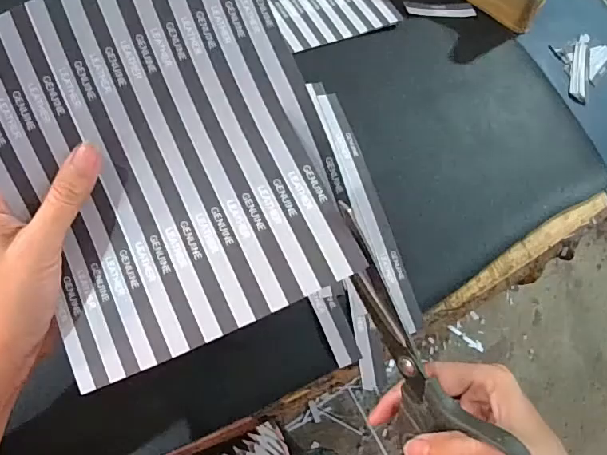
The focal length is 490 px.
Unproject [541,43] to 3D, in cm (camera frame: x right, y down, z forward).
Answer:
(27.9, -20.9, 48.8)

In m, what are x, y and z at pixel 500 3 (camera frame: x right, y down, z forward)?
(0.223, -0.243, 0.467)

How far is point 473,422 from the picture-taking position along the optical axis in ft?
0.739

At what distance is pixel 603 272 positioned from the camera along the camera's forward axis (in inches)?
52.58

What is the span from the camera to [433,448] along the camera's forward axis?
0.225 m

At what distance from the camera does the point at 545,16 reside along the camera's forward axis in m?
0.516

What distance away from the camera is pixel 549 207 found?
0.403 m

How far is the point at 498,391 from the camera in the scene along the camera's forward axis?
0.829ft

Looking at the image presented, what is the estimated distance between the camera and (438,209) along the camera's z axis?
38.0cm

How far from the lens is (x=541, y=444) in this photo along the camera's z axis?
228 millimetres

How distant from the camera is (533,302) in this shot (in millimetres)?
1237
